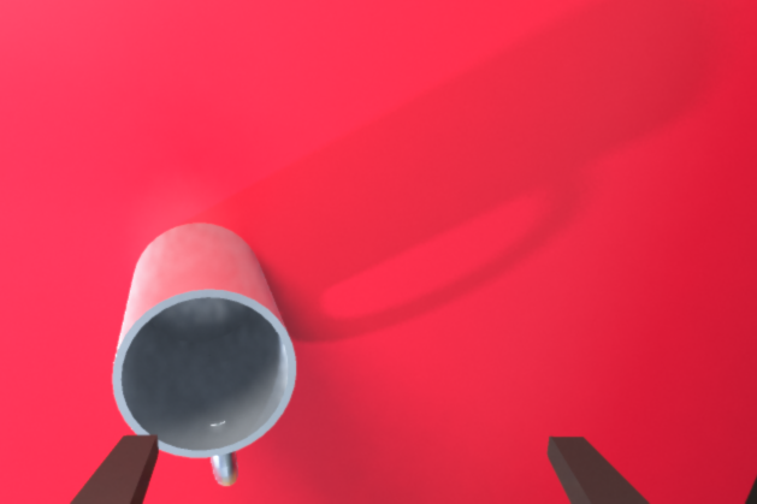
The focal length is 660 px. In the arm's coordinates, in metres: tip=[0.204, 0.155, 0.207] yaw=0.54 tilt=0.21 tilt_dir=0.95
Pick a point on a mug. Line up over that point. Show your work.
Mug: at (202, 348)
Spot straight below the gripper: (253, 229)
Error right in the picture ≈ -0.028 m
Error up in the picture ≈ -0.058 m
Picture right, in the arm's axes = (cos(yaw), sin(yaw)) = (cos(0.54), sin(0.54)) = (0.858, 0.514)
Picture up, in the arm's axes = (-sin(yaw), cos(yaw)) = (-0.514, 0.858)
Move = error right × picture right + error up × picture up = -0.028 × (0.858, 0.514) + (-0.058) × (-0.514, 0.858) = (0.006, -0.064) m
Target = tip + move = (0.204, 0.155) + (0.006, -0.064) = (0.210, 0.091) m
Length of the move = √(0.006² + (-0.064)²) = 0.064 m
Lined up before moving (within 0.02 m)? 0.064 ≥ 0.02, so no
